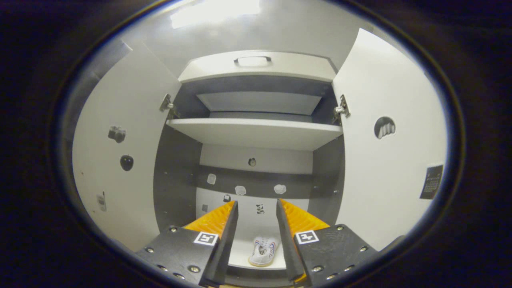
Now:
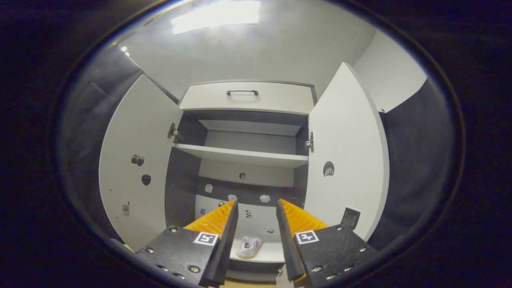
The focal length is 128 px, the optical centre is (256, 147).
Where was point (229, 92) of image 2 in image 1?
[236, 59]
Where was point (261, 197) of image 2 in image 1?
[276, 188]
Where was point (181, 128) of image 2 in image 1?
[178, 103]
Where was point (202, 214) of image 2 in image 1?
[204, 211]
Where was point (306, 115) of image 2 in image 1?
[329, 81]
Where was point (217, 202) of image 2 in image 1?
[222, 196]
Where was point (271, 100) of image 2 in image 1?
[286, 65]
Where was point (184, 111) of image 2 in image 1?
[182, 83]
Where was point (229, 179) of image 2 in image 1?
[235, 166]
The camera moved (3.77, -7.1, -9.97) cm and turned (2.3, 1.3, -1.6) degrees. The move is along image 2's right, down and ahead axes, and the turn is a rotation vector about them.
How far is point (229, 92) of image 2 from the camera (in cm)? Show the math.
Match in image 1: (236, 59)
Lens distortion: too large to triangulate
Depth ≈ 40.9 cm
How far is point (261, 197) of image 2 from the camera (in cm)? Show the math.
Match in image 1: (276, 188)
Lens distortion: too large to triangulate
Depth ≈ 57.7 cm
